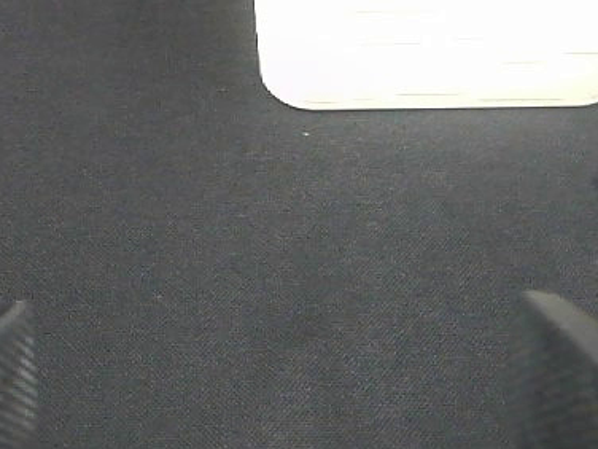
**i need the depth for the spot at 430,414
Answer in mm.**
374 mm

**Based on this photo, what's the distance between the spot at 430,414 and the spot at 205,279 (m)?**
0.125 m

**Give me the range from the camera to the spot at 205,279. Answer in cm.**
40.5 cm

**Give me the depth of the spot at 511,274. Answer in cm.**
41.6 cm

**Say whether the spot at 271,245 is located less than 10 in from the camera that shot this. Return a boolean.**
false

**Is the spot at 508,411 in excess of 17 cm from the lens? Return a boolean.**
true

